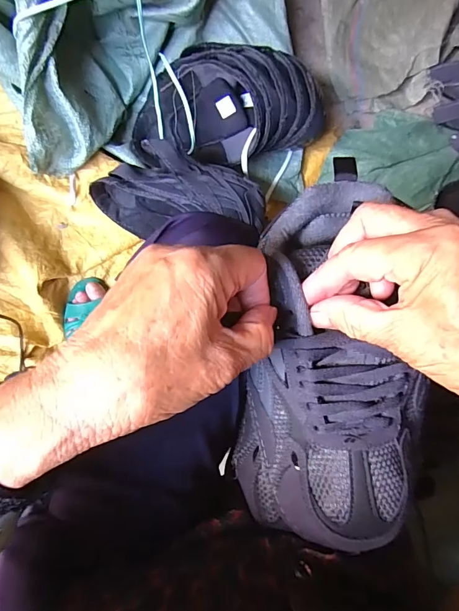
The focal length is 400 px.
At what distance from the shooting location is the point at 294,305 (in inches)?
9.01

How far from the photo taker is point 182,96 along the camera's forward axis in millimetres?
660

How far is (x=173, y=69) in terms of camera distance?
64.2cm

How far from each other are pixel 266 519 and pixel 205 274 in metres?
0.194

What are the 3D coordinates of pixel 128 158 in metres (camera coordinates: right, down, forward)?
(-0.171, -0.250, 0.673)

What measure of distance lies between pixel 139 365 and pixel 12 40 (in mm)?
628

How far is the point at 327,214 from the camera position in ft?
0.881

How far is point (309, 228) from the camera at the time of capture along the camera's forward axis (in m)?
0.276

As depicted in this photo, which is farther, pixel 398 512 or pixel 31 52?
pixel 31 52

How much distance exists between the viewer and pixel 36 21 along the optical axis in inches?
21.32

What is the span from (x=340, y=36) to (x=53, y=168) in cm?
59.7

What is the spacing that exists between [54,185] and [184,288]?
0.588 metres

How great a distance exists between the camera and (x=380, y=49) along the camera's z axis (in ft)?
2.604

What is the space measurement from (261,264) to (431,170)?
27.63 inches

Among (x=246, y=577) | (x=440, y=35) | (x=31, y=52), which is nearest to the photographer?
(x=246, y=577)

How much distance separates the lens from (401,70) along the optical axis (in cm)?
77.9

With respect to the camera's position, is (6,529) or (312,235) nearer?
(6,529)

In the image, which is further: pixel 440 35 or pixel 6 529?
pixel 440 35

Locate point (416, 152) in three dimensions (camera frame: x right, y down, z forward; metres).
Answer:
(0.373, -0.305, 0.791)

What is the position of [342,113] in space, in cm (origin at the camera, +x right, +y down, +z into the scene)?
(22.3, -37.7, 78.0)

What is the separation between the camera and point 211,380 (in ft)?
0.594

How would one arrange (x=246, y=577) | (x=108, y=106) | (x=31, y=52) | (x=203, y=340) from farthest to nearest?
(x=108, y=106) → (x=31, y=52) → (x=246, y=577) → (x=203, y=340)

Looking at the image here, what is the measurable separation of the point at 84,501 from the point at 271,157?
635 mm
